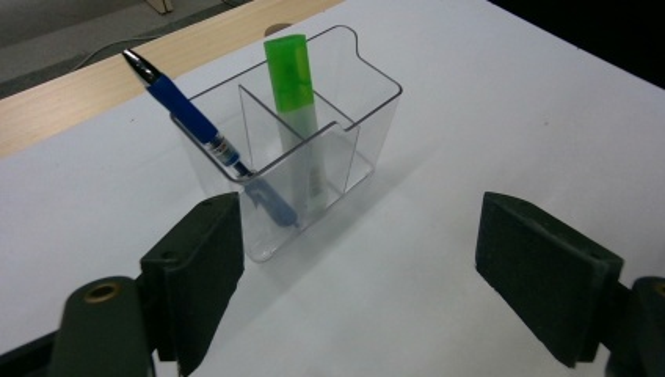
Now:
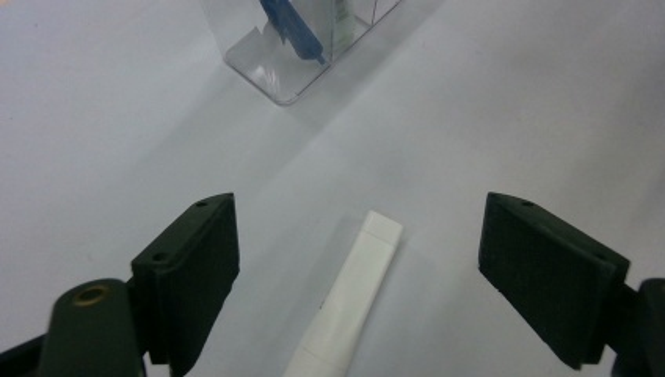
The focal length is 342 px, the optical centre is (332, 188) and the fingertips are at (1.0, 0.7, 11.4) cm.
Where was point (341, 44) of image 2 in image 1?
[314, 212]
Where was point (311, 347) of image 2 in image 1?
out of view
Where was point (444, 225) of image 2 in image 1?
out of view
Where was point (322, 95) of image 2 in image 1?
[294, 255]
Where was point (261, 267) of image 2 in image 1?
out of view
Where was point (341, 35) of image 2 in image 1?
[314, 207]
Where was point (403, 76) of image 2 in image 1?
[366, 242]
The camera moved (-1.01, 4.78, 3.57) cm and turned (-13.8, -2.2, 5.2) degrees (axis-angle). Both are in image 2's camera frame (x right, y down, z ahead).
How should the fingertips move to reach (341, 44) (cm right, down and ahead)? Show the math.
In image 1: (314, 212)
Lens distortion: small
Without the rotation = (314, 212) rotated by (13.8, 2.2, -5.2) degrees = (326, 130)
Shift in y = 130 − 44 = 86 px
Pixels from centre = 130 − 188 = -58 px
Depth = (focal length × move down − pixels from centre × move ahead) ÷ shift = (342 × 4.78 − (-58) × 3.57) ÷ 86 = (1634.76 − (-207.06)) ÷ 86 = 1841.82 ÷ 86 = 21.4 cm
Right of the camera = (x − centre x) × depth ÷ focal length = (341 − 332) × 21.4 ÷ 342 = 0.6 cm
Down from the camera = (y − centre y) × depth ÷ focal length = (44 − 188) × 21.4 ÷ 342 = -9.0 cm
Offset = (right, down, depth) − fingertips = (0.6, -9.0, 21.4) − (1.0, 0.7, 11.4) = (-0.4, -9.7, 10.0) cm
Would the fingertips close on that exact spot? no
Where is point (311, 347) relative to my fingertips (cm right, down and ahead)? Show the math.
In image 1: out of view, so can't triangulate
Depth by eye ≈ 14.3 cm
Right of the camera = (x − centre x) × depth ÷ focal length = (311 − 332) × 14.3 ÷ 342 = -0.9 cm
Down from the camera = (y − centre y) × depth ÷ focal length = (347 − 188) × 14.3 ÷ 342 = 6.6 cm
Offset = (right, down, depth) − fingertips = (-0.9, 6.6, 14.3) − (1.0, 0.7, 11.4) = (-1.9, 5.9, 2.9) cm
Would the fingertips close on that exact spot? no
